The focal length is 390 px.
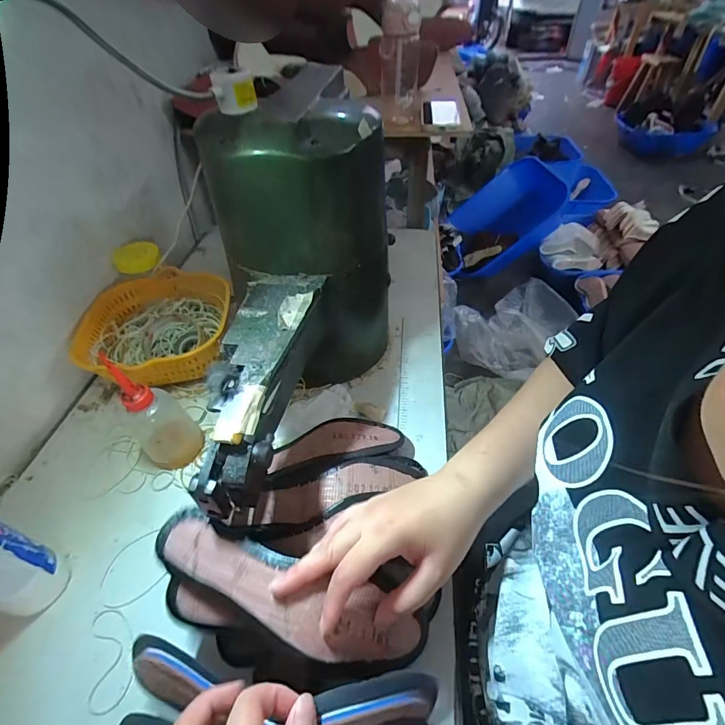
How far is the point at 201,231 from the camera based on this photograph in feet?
2.770

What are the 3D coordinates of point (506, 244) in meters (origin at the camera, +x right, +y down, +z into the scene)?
(0.638, -0.520, 1.706)

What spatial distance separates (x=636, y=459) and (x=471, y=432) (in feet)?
3.937

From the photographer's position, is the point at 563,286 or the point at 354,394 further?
the point at 563,286

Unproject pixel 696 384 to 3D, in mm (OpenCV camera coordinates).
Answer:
(176, 12, 203)

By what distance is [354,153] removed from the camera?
0.377 m

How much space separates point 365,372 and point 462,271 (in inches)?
54.47

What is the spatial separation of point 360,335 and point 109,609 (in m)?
0.426

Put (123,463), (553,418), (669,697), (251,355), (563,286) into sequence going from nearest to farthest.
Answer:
1. (669,697)
2. (553,418)
3. (251,355)
4. (123,463)
5. (563,286)

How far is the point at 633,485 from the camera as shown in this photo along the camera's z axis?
0.684 feet

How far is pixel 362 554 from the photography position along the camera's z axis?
0.277 meters

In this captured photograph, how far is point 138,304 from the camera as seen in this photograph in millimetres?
628

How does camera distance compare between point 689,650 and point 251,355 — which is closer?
point 689,650

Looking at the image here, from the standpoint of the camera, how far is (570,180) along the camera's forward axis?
201.2 centimetres

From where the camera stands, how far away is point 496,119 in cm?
232.1

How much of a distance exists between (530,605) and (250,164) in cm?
43.9

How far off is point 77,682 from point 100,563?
9.9cm

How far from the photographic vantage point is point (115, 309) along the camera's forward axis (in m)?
0.615

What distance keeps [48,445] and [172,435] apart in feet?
0.619

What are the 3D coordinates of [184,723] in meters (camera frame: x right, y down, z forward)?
(-0.109, 0.220, 0.235)

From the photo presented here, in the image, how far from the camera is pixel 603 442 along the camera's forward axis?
8.93 inches

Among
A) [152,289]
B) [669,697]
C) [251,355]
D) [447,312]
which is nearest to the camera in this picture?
[669,697]
